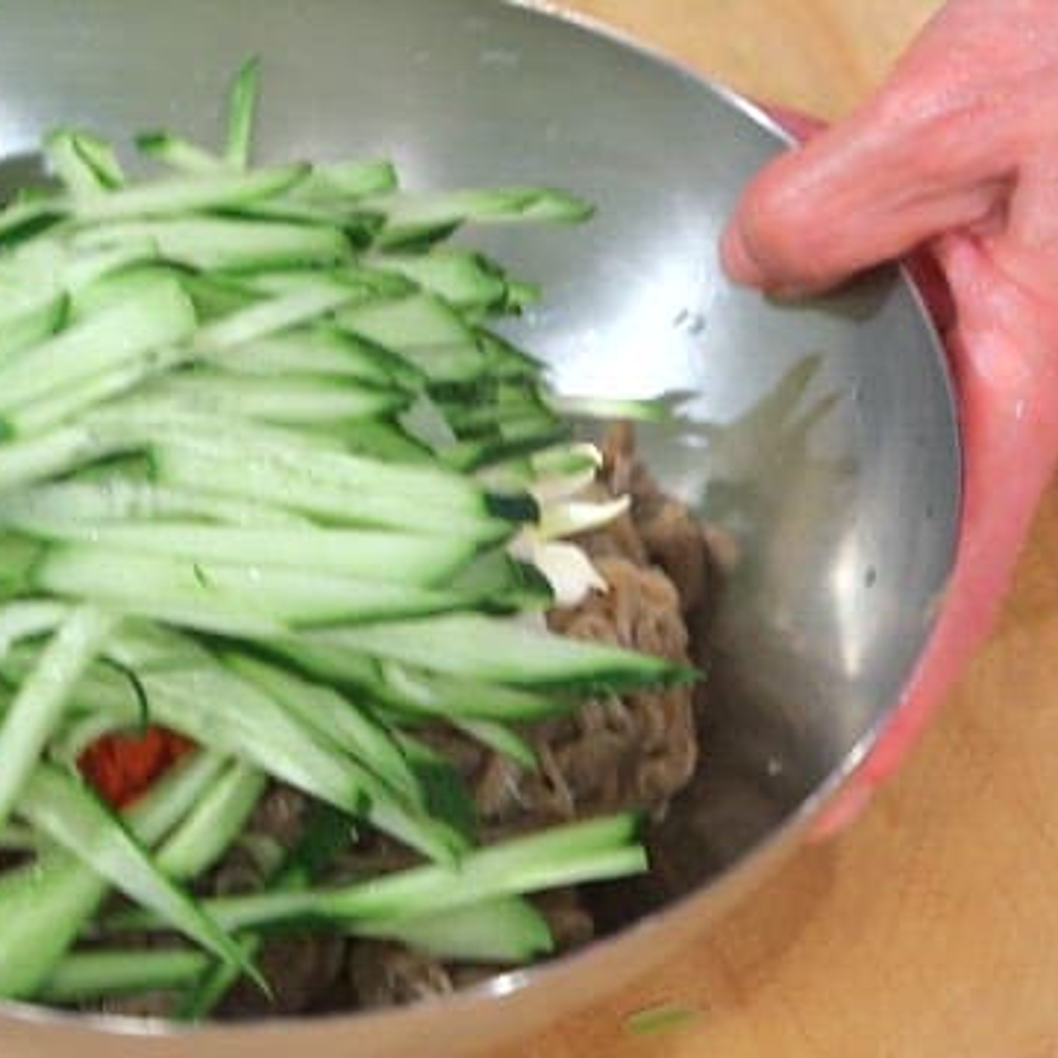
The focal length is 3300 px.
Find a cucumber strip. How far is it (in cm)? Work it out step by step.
Position in the image: (445, 880)
Edges: (121, 927), (639, 844)
Span in pixels = sqrt((639 - 121)^2 + (927 - 844)^2) = 525 px
Real span: about 8.7 cm
Depth = focal length * real span / span in pixels = 3300 * 8.7 / 525 = 54.7 cm
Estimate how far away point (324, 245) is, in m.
0.601
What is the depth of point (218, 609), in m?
0.547
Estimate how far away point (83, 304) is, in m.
0.578
